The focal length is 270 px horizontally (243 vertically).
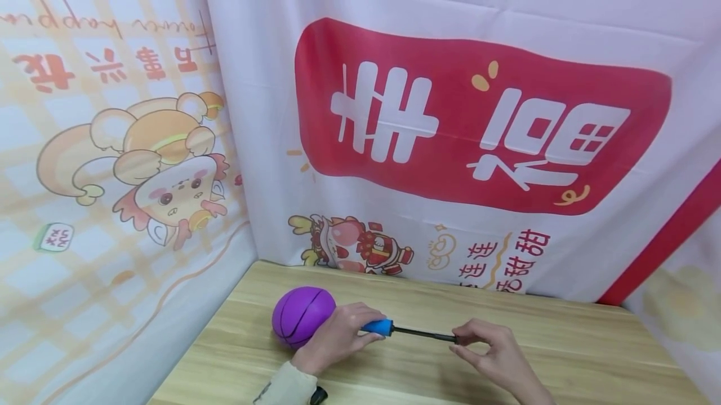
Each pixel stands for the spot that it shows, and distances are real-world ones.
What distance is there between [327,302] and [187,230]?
321mm

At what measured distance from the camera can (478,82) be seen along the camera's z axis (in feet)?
1.490

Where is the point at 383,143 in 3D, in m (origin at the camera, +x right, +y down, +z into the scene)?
(0.034, -0.126, 0.529)

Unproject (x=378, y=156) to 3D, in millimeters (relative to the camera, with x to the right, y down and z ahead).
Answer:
(24, -101, 544)

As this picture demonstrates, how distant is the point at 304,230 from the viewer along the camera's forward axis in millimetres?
734

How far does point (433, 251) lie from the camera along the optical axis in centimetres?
67.2

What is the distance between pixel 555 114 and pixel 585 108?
0.142 ft

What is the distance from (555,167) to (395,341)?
511 millimetres

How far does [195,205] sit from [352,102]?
392 millimetres

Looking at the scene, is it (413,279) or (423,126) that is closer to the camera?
(423,126)

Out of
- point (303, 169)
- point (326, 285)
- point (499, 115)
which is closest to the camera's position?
point (499, 115)

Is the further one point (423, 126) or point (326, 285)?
point (326, 285)

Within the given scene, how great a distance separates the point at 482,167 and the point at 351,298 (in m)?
0.461

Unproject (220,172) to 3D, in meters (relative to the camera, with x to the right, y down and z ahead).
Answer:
(-0.317, -0.072, 0.588)

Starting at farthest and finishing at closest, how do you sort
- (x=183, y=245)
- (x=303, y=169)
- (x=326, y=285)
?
(x=326, y=285) → (x=303, y=169) → (x=183, y=245)

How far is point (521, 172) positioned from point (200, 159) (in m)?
0.620

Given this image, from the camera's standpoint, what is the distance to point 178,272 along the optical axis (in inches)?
21.44

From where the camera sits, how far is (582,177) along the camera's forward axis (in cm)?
53.9

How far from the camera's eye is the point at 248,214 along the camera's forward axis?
694 mm

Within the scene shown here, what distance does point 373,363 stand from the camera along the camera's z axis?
54.0cm

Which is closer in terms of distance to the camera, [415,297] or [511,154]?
[511,154]

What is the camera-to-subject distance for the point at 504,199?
0.581m

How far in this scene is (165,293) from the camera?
0.525 m
